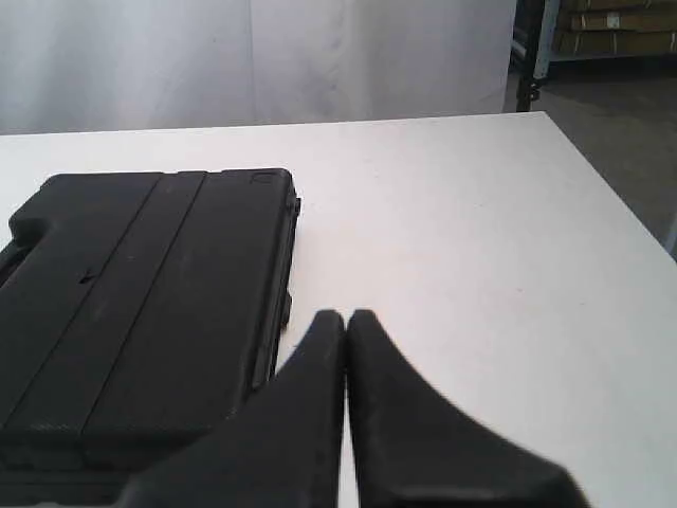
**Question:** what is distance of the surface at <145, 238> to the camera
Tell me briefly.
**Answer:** Roughly 372 millimetres.

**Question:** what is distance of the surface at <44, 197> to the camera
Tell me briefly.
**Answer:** Roughly 428 millimetres.

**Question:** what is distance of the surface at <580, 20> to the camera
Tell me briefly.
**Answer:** Roughly 2723 millimetres.

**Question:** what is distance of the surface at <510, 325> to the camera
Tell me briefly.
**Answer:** Roughly 376 millimetres.

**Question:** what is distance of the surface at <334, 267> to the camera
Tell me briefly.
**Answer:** Roughly 436 millimetres.

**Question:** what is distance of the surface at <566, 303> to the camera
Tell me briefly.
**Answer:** Roughly 394 millimetres.

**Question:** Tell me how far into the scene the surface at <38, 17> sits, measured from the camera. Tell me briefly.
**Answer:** Estimated at 777 millimetres.

